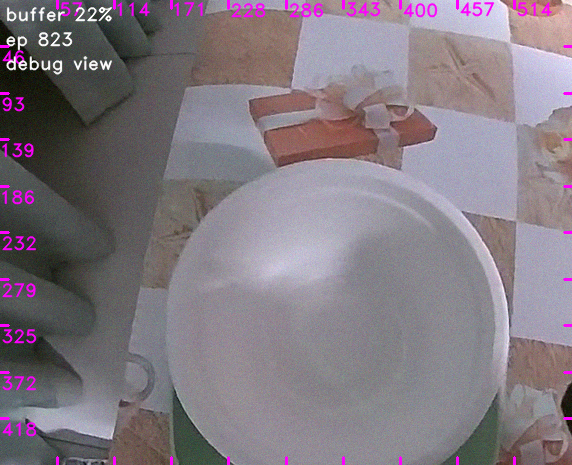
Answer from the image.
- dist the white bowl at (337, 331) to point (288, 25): 18.1 cm.
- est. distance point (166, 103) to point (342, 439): 78.2 cm.
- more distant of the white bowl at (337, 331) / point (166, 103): Point (166, 103).
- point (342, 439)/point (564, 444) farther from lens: Point (564, 444).
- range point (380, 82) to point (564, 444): 20.7 cm.
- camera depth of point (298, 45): 29.0 cm.
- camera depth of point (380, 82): 28.0 cm.
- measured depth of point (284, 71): 28.5 cm.
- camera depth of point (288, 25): 29.5 cm.
